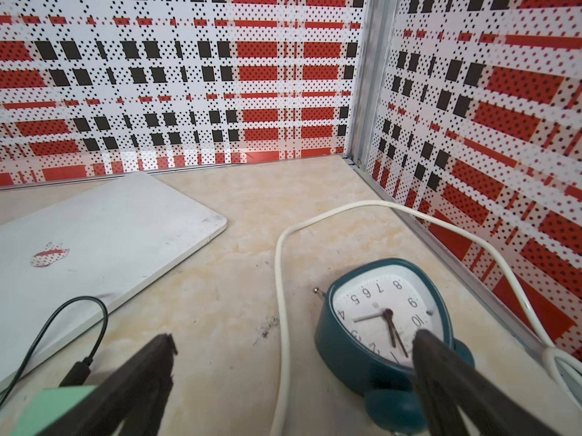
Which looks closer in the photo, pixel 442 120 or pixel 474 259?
pixel 474 259

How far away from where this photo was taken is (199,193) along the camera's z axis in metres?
0.382

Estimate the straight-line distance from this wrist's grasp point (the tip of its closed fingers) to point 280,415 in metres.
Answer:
0.100

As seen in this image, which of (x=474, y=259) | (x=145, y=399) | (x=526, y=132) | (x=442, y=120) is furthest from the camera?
(x=442, y=120)

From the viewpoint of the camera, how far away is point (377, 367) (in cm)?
14.6

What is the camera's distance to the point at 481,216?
311mm

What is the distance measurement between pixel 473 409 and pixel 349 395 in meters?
0.131

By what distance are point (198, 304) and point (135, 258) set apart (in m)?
0.086

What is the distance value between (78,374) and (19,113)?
1.399 ft

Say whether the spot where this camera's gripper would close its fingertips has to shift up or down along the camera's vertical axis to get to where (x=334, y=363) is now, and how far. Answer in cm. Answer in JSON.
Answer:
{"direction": "down", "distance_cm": 4.9}

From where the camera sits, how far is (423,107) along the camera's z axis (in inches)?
14.60

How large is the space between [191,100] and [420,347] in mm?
466

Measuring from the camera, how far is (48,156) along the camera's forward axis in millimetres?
415

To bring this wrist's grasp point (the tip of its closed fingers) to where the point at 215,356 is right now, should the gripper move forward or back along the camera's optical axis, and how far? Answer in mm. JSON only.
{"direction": "forward", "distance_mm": 101}

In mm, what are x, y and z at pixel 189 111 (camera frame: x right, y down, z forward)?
(-182, -179, 434)

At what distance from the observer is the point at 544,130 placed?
237mm

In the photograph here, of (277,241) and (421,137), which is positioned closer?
(277,241)

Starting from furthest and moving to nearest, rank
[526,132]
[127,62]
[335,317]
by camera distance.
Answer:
1. [127,62]
2. [526,132]
3. [335,317]

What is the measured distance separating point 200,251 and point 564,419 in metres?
0.327

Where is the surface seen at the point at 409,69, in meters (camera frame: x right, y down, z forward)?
(0.186, -0.219, 0.384)

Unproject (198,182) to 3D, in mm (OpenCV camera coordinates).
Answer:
(-155, -55, 406)

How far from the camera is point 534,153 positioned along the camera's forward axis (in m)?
0.248

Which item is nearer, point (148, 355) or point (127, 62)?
point (148, 355)

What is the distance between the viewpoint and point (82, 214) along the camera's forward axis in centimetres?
30.9

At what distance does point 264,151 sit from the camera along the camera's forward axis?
1.654 ft

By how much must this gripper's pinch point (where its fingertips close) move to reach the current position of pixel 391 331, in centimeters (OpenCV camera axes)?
(6.5, 1.9, 6.3)

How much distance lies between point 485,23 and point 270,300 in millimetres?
364
